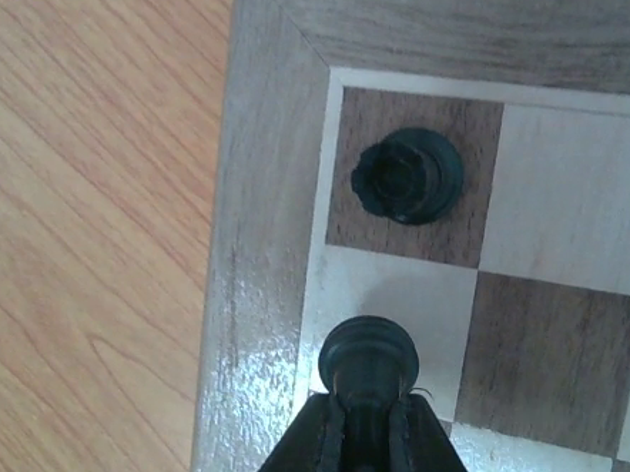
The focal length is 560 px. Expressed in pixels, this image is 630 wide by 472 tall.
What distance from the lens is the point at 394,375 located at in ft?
0.293

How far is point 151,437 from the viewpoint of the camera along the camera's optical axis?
159 mm

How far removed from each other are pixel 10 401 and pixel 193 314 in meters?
0.068

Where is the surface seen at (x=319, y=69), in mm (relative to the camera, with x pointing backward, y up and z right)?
(-106, 32, 1)

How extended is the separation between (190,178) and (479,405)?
0.089m

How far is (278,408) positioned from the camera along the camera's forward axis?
0.388 ft

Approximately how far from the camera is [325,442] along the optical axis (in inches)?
2.80

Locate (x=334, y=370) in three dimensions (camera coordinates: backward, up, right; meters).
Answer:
(-0.093, -0.022, 0.003)

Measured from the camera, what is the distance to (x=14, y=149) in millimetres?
161

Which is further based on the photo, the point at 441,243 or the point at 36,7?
the point at 36,7

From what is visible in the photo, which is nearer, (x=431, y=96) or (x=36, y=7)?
(x=431, y=96)

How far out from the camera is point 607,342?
9.5cm

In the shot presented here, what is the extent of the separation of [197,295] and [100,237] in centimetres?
3.2

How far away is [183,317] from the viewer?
0.151 metres

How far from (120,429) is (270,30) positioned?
0.117 metres

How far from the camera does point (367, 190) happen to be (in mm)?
79

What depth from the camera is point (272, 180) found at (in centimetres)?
11.2

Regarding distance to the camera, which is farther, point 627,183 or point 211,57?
point 211,57

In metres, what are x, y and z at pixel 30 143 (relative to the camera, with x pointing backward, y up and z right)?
(-0.159, 0.026, -0.078)

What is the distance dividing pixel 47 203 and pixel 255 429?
88 millimetres

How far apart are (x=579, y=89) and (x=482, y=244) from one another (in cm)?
3.2
